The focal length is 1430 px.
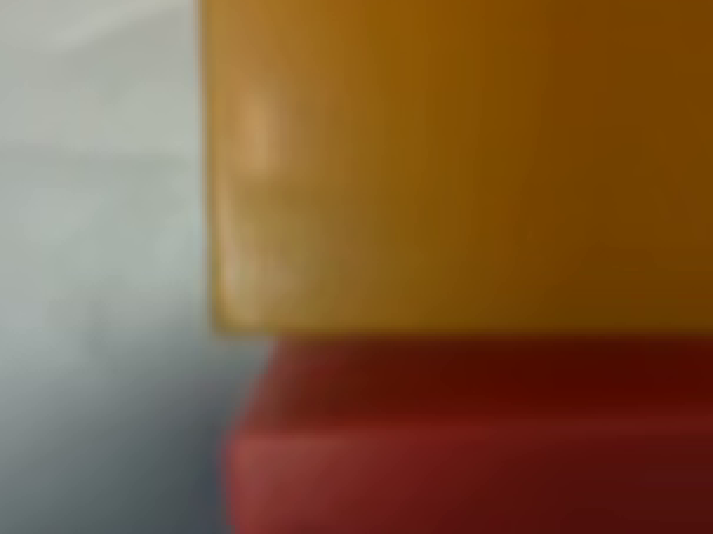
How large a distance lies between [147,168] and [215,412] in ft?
0.066

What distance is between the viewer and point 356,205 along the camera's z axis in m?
0.082

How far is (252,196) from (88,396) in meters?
0.039

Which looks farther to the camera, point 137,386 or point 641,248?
point 137,386

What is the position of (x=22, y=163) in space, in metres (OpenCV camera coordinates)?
(-0.025, -0.008, 0.112)

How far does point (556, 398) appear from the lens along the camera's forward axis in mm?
86

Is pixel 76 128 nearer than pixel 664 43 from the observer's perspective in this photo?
No

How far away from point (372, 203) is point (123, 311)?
3.9cm

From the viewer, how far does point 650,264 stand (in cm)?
8.0

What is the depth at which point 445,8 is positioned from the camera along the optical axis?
0.080 metres

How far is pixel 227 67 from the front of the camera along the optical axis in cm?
8.2

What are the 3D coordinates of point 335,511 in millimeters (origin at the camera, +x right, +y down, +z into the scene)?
(-1, 14, 84)

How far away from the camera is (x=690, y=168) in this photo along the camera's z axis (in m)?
0.079

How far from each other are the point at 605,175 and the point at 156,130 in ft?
0.142

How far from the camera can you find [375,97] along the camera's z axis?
81mm

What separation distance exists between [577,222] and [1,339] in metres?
0.054

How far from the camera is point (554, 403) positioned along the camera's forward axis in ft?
0.279

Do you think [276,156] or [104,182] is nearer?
[276,156]

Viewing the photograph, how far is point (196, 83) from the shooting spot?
0.364 feet

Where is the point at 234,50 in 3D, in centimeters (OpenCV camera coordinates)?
(-0.7, -1.2, 8.2)
